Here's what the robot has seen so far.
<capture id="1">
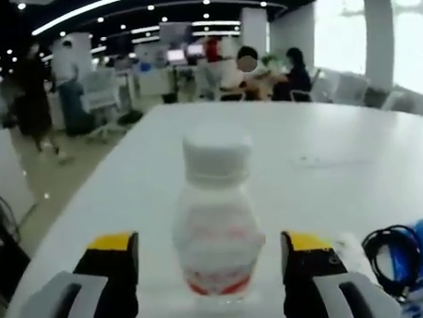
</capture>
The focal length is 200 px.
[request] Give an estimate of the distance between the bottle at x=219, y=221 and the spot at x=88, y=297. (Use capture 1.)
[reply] 2.8 in.
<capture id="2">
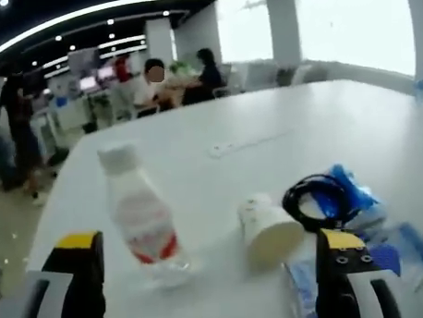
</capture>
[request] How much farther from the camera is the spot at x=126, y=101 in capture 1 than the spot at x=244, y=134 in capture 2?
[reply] 99.3 in.
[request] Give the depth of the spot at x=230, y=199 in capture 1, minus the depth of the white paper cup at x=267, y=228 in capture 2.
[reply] -3.4 in.
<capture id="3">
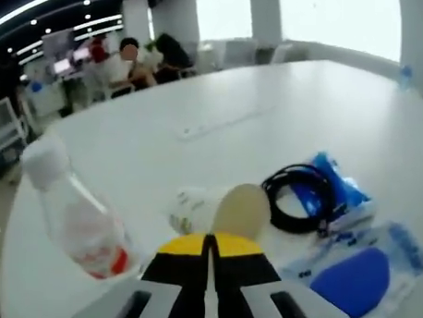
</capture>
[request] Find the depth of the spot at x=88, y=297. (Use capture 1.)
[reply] 1.8 in.
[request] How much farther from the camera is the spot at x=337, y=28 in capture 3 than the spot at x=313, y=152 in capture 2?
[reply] 49.2 in.
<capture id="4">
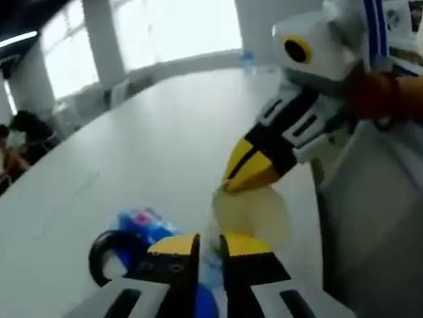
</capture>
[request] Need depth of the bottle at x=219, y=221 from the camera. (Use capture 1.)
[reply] 3.7 in.
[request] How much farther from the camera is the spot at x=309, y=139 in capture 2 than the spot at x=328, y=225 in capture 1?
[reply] 10.0 in.
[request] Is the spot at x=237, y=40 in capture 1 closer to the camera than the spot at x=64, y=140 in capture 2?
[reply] No.
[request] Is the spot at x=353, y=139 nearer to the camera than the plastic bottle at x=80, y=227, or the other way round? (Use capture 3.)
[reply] The plastic bottle at x=80, y=227.
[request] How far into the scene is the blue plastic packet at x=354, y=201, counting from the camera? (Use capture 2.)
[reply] 9.4 in.
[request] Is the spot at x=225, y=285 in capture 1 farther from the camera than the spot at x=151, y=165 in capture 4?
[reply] No.
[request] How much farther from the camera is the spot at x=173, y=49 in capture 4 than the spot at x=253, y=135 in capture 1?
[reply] 69.5 in.
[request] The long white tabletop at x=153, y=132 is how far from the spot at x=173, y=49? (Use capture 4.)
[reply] 83.6 in.
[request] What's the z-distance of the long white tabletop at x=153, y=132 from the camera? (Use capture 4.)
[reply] 27.6 in.
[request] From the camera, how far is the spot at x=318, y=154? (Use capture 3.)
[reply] 10.8 in.
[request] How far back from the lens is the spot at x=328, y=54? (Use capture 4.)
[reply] 4.4 in.
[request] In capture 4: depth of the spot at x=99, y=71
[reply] 104.9 in.
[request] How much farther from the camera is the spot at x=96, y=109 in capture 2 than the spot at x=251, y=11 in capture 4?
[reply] 49.2 in.
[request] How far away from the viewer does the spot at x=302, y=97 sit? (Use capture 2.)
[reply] 37.5 in.
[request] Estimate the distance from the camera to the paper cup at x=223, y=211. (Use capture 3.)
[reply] 4.9 in.
